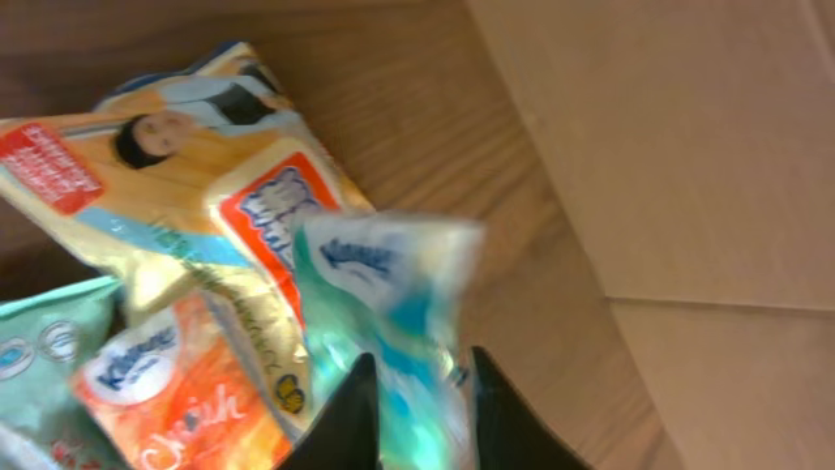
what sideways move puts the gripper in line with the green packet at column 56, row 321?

Left by 0.126m.

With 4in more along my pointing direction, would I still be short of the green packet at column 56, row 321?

Nope.

